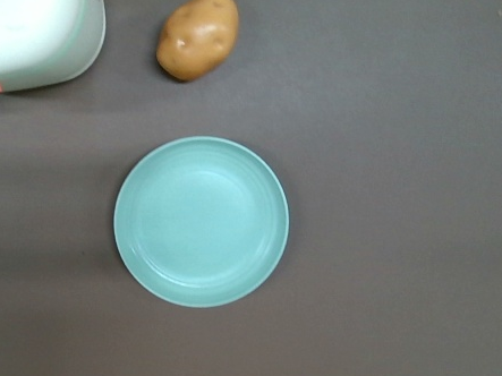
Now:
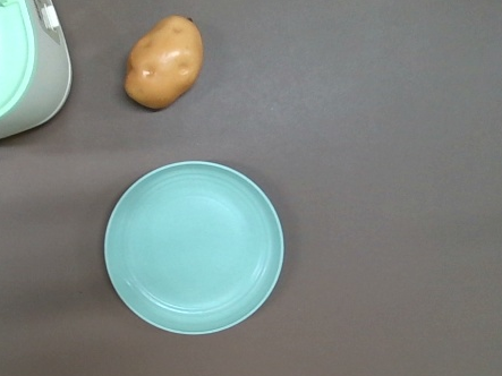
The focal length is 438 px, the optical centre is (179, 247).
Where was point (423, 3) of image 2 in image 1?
[455, 12]
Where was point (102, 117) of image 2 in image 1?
[128, 81]
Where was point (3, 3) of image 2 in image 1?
out of view
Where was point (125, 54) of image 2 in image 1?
[160, 21]
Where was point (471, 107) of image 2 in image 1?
[483, 120]
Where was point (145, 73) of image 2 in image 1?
[180, 42]
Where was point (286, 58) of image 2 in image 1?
[316, 47]
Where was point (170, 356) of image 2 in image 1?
[163, 325]
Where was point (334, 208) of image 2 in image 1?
[340, 201]
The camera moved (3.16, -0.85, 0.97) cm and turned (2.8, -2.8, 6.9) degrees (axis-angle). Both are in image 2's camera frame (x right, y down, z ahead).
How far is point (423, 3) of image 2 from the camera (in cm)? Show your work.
Match in image 1: (455, 12)
Lens distortion: small
Corrected for the turn = (455, 12) rotated by (-2.8, 2.8, -6.9) degrees = (448, 0)
Shift in x = 448 - 423 = 25 px
Pixels from centre = 448 - 179 = 269 px
Depth = (focal length × move right - pixels from centre × move ahead) / shift = (438 × 3.16 - 269 × 0.97) / 25 = (1384.08 - 260.93) / 25 = 1123.15 / 25 = 44.9 cm
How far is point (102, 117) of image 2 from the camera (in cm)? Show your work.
Match in image 1: (128, 81)
Lens distortion: small
Corrected for the turn = (128, 81) rotated by (-2.8, 2.8, -6.9) degrees = (132, 112)
Shift in x = 132 - 102 = 30 px
Pixels from centre = 132 - 179 = -47 px
Depth = (focal length × move right - pixels from centre × move ahead) / shift = (438 × 3.16 - (-47) × 0.97) / 30 = (1384.08 - (-45.59)) / 30 = 1429.67 / 30 = 47.7 cm
